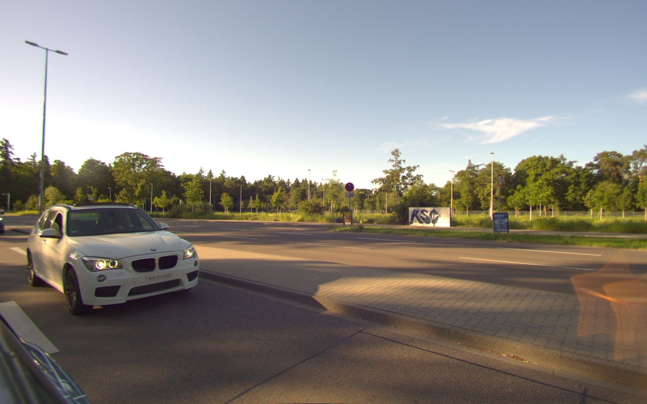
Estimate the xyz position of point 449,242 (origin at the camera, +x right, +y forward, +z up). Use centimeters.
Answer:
(551, 1416, -172)

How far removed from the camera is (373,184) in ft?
95.9

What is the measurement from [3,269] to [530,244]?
17.1 meters

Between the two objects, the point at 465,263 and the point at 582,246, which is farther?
the point at 582,246

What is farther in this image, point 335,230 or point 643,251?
point 335,230

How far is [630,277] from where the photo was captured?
6.61m

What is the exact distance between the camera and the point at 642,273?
23.1 feet

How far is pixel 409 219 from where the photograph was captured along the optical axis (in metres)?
26.6

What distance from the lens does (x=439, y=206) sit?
89.5 ft

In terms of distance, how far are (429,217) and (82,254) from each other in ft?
77.3

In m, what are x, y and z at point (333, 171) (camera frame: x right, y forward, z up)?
(2.44, 56.10, 4.77)

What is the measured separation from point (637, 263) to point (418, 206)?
18.5 meters

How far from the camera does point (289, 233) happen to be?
20.3 metres

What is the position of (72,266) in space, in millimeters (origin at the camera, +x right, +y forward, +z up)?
(-3499, 4787, -915)

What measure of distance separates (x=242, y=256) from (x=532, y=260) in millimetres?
7709

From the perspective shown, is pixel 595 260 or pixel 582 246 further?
pixel 582 246

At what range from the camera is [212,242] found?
46.8ft

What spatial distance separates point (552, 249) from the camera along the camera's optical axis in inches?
458

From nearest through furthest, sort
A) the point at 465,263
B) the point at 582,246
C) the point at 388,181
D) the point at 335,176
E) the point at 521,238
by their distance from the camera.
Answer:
the point at 465,263 < the point at 582,246 < the point at 521,238 < the point at 388,181 < the point at 335,176

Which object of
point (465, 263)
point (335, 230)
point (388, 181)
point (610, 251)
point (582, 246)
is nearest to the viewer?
point (465, 263)

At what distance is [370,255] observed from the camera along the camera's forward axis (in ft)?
33.1

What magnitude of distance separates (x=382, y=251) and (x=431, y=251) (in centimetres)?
155

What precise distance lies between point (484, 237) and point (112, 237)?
49.7ft
